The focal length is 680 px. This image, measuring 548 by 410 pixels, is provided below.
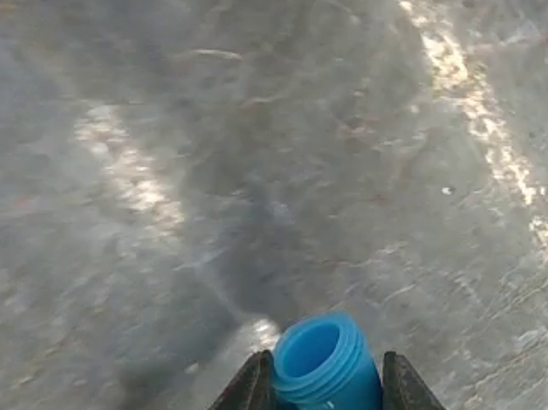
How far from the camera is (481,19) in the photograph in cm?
17.5

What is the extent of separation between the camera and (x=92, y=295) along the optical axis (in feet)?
0.641

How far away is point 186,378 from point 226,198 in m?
0.059

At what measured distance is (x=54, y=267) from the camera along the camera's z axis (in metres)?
0.193

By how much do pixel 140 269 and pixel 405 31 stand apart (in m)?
0.096

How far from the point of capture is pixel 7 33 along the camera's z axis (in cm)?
17.3

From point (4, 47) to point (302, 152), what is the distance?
0.077 metres

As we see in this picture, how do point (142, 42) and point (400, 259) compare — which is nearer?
point (142, 42)

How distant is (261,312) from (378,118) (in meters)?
0.066

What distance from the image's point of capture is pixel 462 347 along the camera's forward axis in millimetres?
206

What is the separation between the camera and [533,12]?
0.575ft

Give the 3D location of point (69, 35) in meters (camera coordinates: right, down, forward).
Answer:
(-0.049, -0.040, 0.174)

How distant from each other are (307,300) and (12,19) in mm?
105

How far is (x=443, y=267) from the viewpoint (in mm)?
197

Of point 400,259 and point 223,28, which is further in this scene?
point 400,259

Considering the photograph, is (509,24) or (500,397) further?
(500,397)

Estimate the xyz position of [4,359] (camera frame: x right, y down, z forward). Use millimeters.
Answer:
(-79, 45, 201)

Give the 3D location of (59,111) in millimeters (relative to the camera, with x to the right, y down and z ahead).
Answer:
(-54, -23, 179)

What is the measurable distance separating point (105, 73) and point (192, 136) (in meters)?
0.026

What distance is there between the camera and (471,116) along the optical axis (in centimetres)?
18.3

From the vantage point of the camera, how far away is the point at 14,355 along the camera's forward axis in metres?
0.201
